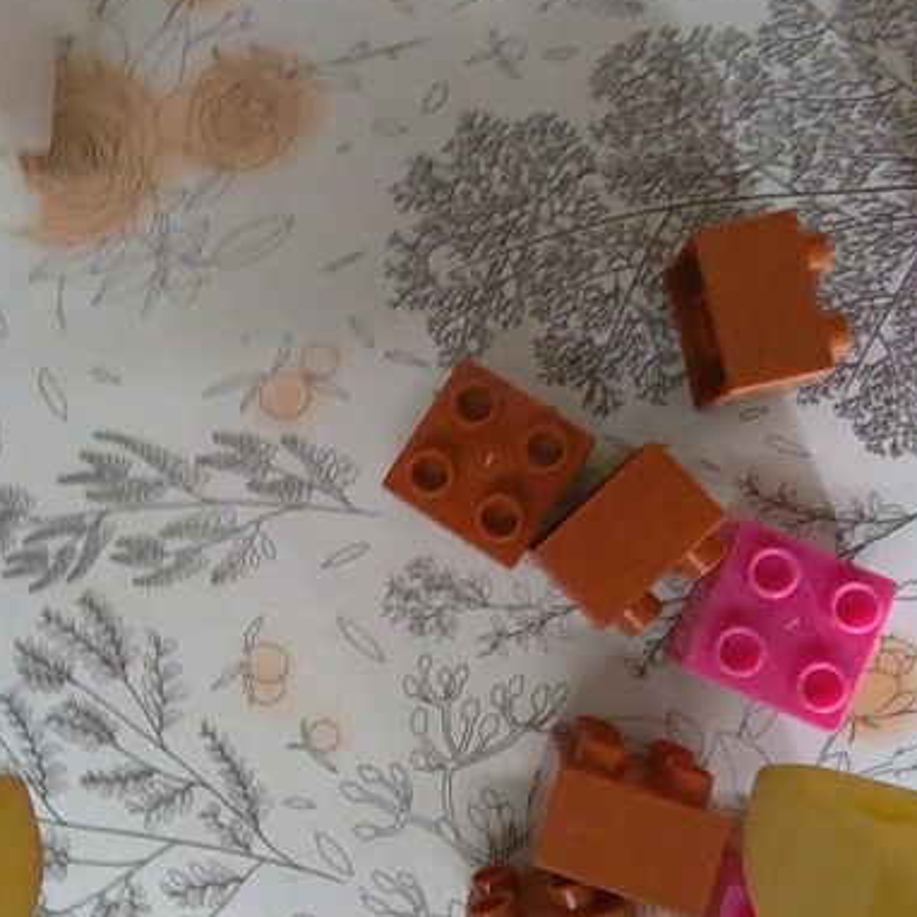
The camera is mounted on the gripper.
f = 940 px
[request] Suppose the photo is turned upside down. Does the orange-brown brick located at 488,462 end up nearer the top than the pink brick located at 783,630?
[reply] no
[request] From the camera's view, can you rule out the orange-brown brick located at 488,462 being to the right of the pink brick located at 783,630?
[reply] yes
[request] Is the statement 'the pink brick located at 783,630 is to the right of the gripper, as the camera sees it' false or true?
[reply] true
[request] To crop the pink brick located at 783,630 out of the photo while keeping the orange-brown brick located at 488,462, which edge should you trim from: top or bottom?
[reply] bottom
